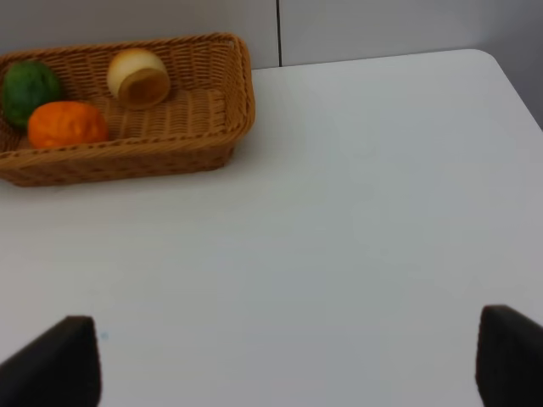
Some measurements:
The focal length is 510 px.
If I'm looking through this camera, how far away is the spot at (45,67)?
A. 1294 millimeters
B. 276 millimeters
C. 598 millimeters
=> C
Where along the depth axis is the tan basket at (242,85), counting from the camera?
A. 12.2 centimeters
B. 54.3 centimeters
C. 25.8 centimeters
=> B
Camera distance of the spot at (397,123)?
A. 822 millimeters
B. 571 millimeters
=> B
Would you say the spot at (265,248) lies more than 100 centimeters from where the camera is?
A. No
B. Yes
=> A
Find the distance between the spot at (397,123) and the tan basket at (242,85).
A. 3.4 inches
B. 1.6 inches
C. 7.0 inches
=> C
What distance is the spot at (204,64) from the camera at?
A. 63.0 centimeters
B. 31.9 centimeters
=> A
